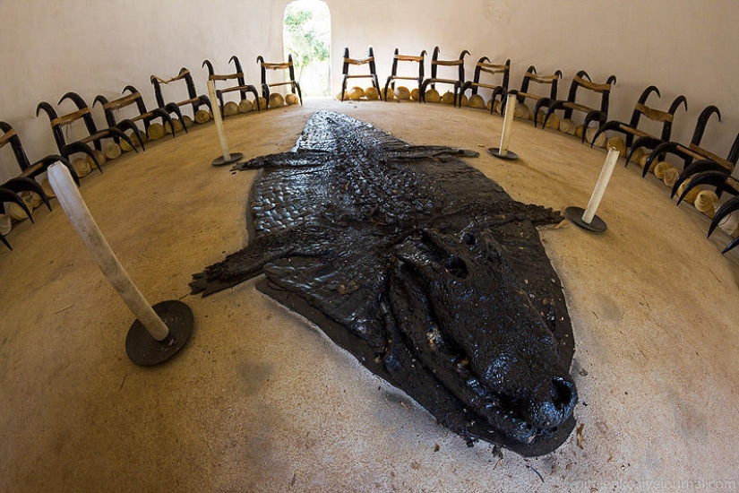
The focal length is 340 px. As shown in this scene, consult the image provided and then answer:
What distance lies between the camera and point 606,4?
15.7 ft

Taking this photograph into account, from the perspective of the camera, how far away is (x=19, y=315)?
6.50 feet

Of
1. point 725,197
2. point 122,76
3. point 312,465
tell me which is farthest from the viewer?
point 122,76

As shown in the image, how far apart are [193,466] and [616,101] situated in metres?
6.29

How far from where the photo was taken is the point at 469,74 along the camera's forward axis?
7.57 m

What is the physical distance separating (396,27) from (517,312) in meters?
8.82

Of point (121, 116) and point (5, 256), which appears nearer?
point (5, 256)

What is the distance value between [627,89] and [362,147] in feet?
13.4

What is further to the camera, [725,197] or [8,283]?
[725,197]

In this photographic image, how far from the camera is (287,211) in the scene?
96.5 inches

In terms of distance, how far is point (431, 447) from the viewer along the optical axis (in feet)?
4.46

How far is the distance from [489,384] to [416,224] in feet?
3.75

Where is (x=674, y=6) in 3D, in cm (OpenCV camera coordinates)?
(357, -280, 403)

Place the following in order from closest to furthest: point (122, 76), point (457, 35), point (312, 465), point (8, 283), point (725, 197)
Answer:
point (312, 465), point (8, 283), point (725, 197), point (122, 76), point (457, 35)

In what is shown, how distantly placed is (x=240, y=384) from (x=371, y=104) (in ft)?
19.3

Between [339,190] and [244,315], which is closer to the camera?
[244,315]

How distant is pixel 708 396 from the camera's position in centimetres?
162

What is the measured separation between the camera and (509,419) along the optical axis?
1192 mm

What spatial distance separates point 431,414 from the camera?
4.70ft

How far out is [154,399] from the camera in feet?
4.90

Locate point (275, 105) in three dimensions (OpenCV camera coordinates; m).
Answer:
(-1.73, -2.60, 6.34)

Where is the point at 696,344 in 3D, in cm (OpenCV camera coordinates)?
(172, 52, 182)

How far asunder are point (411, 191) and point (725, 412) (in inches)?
78.5
